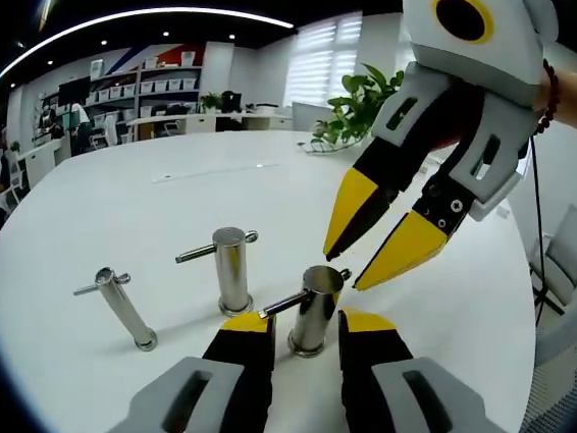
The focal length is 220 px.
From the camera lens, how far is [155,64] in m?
3.150

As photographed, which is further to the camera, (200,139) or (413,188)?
(200,139)

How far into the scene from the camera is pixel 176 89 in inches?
145.98

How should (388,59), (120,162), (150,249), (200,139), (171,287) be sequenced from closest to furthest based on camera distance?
1. (171,287)
2. (150,249)
3. (120,162)
4. (200,139)
5. (388,59)

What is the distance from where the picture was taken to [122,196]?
0.930ft

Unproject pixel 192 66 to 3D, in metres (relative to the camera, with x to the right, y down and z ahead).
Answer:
(-2.246, -3.366, 3.660)

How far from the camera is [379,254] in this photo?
0.088 m

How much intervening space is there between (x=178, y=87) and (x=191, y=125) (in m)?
2.534

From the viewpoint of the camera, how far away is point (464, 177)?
0.224ft

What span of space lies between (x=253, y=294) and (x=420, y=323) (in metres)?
0.142

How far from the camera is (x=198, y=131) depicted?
2427mm

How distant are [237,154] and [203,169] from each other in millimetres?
160

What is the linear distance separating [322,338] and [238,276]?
6.4 cm

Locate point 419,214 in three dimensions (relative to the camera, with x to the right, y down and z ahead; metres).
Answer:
(0.056, -0.001, 0.080)

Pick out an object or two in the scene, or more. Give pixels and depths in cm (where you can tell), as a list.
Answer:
- white table (117, 203): 26.0 cm
- thin cotter pin (287, 303)

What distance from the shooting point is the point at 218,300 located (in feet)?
0.499

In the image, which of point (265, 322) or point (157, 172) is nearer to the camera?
point (265, 322)

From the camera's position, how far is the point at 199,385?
0.049m
